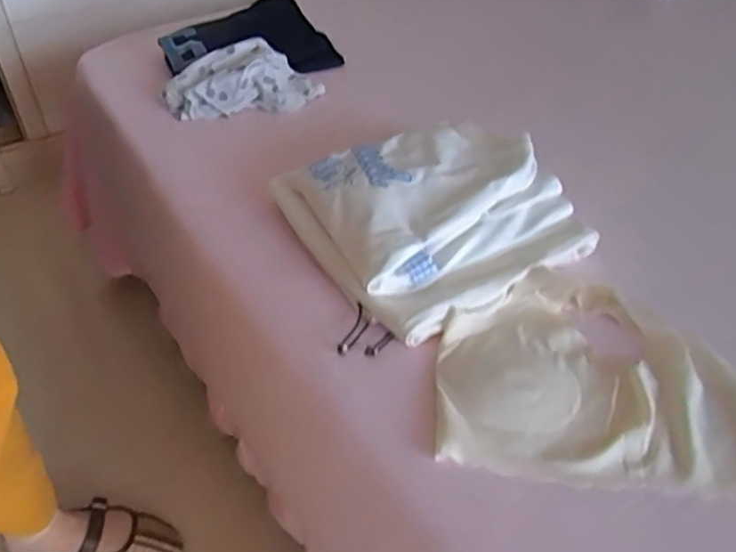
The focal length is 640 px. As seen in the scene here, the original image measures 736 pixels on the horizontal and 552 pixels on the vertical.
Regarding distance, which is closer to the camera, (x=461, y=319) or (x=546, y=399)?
(x=546, y=399)

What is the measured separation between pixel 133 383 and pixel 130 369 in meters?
0.035

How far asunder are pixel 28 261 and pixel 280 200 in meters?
1.140

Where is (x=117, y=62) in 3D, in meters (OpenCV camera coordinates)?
(-0.416, -0.353, 1.043)

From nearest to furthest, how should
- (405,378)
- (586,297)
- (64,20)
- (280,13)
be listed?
1. (405,378)
2. (586,297)
3. (280,13)
4. (64,20)

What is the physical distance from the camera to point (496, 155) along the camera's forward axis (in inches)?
26.93

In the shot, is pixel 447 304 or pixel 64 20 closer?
pixel 447 304

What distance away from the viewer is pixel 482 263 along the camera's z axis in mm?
632

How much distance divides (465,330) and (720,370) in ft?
0.723

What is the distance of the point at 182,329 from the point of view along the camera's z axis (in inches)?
38.51

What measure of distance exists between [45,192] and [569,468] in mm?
1477

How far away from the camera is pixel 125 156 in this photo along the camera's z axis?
895mm

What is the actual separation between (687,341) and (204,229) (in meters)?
0.526

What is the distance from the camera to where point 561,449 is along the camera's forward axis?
1.674 ft

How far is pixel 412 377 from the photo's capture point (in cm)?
56.2

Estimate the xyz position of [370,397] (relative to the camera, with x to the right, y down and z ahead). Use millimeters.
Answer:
(2, 107, 555)

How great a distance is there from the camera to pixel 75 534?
83.7cm

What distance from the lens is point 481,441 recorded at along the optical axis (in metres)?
0.511

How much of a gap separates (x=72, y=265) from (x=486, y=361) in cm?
134.9

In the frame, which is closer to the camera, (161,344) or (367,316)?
(367,316)

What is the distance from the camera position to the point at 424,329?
1.920 feet

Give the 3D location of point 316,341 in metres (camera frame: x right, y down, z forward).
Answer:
(-0.051, 0.064, 0.618)

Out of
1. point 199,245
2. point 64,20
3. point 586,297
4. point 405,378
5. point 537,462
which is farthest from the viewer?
point 64,20
